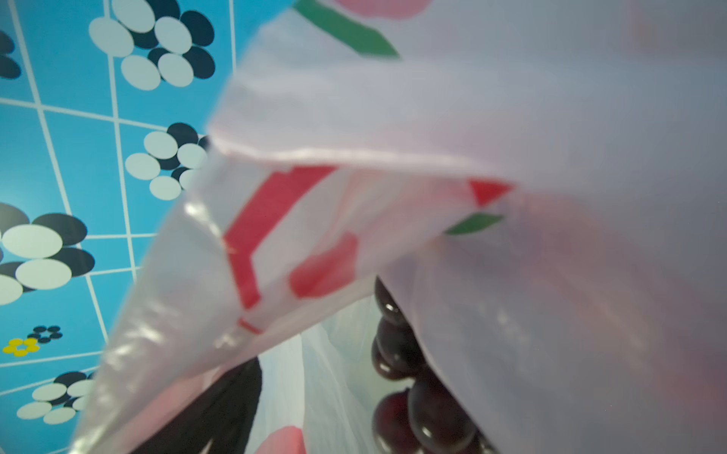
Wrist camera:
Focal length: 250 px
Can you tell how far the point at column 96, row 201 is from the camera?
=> About 342 millimeters.
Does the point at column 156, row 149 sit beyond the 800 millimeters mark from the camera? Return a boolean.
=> False
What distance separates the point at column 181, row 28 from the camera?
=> About 317 millimeters.
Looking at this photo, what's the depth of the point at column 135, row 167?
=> About 348 millimeters.
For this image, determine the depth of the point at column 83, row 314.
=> About 389 millimeters.
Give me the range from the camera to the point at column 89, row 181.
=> About 331 millimeters.
